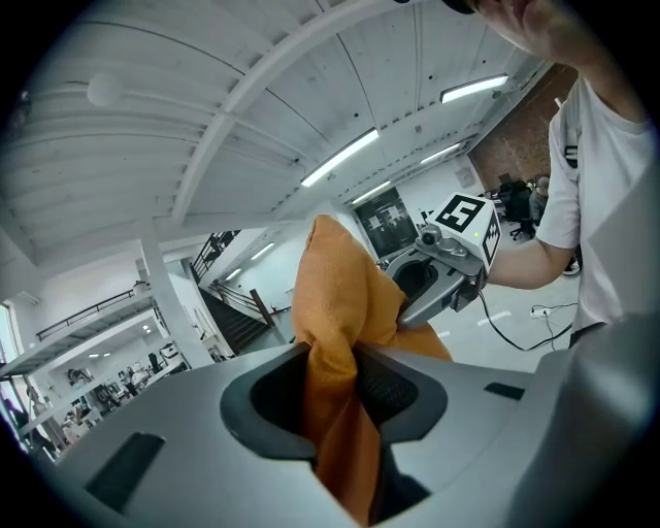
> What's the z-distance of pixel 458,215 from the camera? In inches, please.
Approximately 6.4 inches
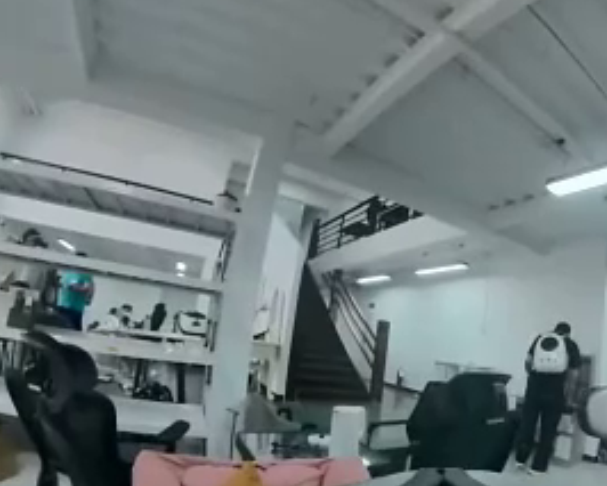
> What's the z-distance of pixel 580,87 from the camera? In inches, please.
Approximately 62.9 inches
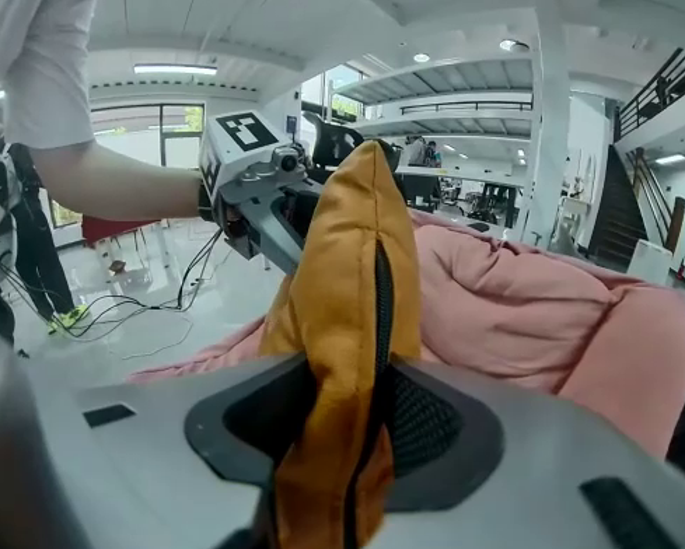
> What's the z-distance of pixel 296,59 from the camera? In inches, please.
Approximately 93.2 inches
